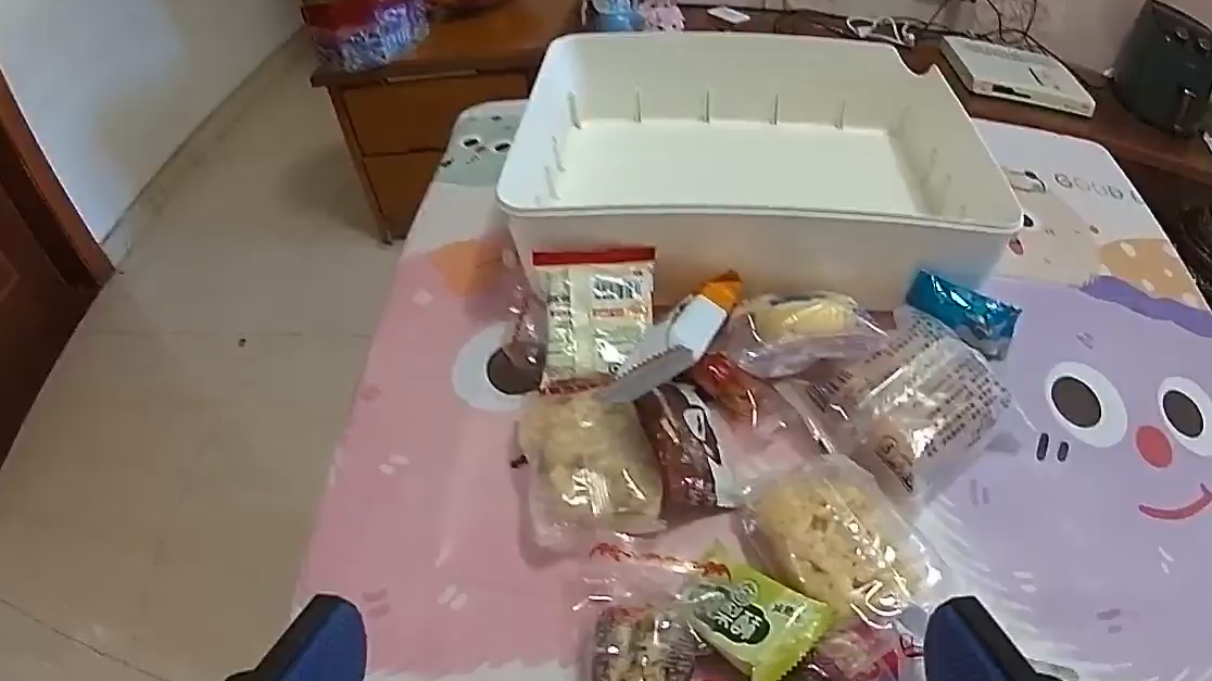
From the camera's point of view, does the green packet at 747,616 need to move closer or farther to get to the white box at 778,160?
Farther
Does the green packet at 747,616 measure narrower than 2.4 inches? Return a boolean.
True
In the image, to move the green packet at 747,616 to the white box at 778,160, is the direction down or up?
Up
